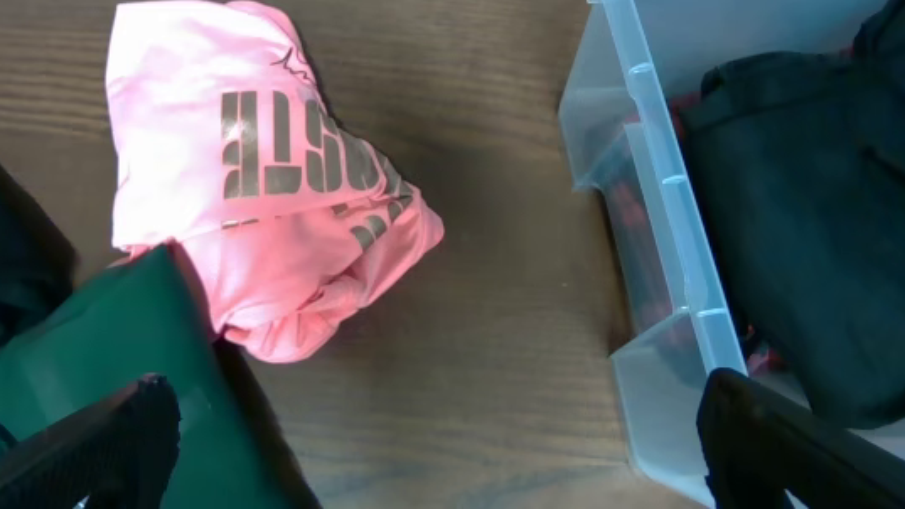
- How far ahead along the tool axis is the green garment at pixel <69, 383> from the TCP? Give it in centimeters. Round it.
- Something like 11 centimeters.
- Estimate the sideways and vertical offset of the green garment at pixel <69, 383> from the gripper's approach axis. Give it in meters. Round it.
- You'd move 0.16 meters to the left and 0.11 meters down.
